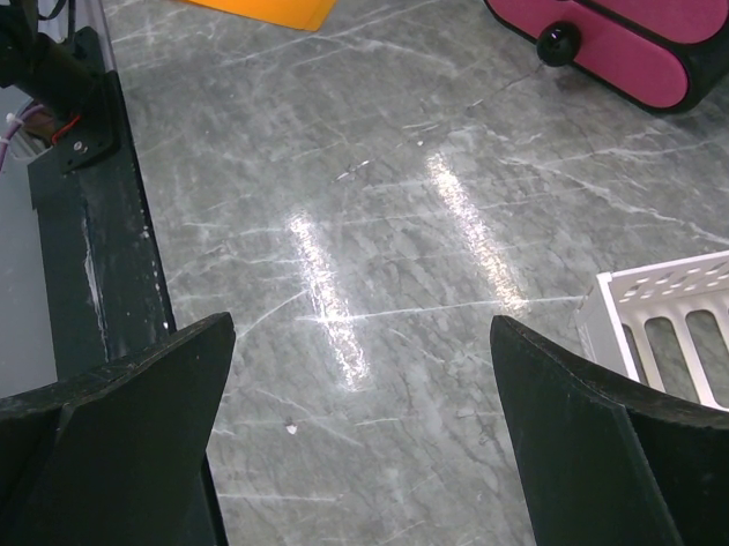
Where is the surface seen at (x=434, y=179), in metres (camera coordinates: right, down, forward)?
(0.056, -0.074, 0.358)

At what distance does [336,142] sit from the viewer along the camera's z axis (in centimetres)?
39.8

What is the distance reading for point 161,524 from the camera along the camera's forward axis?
4.05 inches

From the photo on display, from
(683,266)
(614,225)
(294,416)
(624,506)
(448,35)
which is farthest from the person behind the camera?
(448,35)

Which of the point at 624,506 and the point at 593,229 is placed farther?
the point at 593,229

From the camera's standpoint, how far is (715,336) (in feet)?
0.876

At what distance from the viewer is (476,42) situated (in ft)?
1.263

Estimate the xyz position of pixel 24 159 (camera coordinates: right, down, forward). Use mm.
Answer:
(-384, -128, 516)

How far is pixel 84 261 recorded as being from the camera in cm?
43.9

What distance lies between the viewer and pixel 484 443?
0.291m

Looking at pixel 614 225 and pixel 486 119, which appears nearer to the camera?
pixel 614 225

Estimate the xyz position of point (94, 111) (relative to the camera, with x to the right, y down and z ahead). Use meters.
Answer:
(-0.294, -0.176, 0.495)

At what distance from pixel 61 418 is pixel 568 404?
0.089 m

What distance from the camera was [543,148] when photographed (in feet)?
1.109

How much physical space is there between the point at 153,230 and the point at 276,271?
5.76 inches

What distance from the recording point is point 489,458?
28.8cm

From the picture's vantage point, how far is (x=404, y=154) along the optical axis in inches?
14.68

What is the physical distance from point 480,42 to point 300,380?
31.8 cm

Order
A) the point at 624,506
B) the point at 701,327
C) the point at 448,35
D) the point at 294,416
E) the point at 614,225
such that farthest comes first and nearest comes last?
1. the point at 448,35
2. the point at 294,416
3. the point at 614,225
4. the point at 701,327
5. the point at 624,506

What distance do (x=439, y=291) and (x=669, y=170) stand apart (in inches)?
7.05

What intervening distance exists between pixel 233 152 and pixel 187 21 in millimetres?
204

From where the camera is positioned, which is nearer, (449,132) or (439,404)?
(439,404)

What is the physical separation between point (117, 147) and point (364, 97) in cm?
27.0
